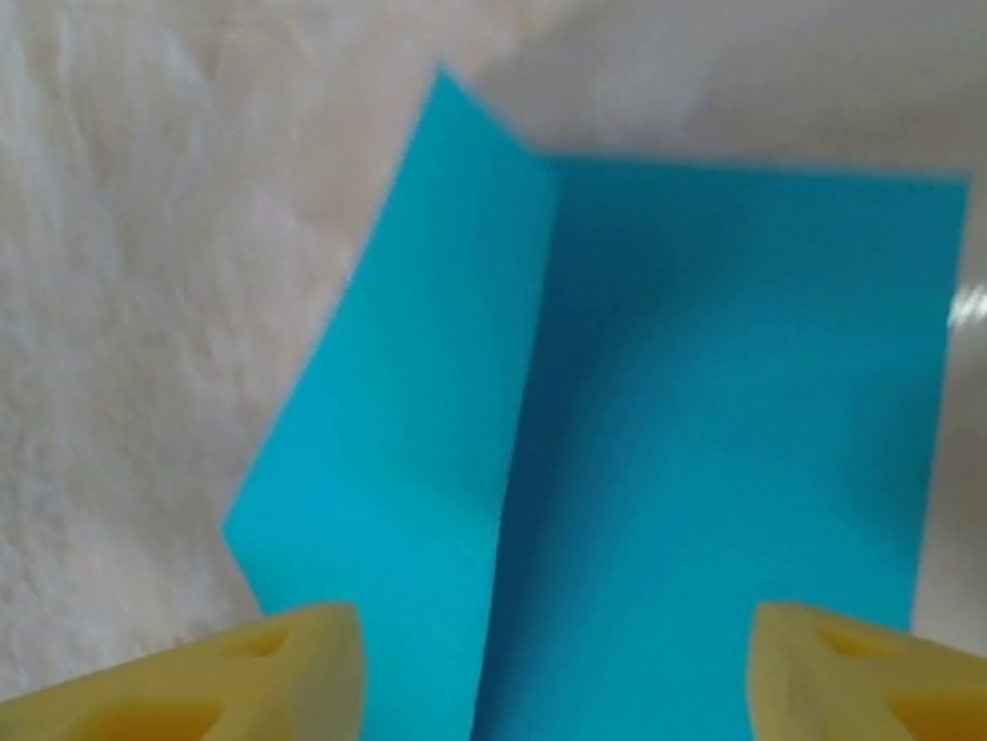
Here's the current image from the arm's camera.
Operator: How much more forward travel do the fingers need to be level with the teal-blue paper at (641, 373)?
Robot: 4 cm
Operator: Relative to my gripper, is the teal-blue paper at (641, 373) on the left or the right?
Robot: right
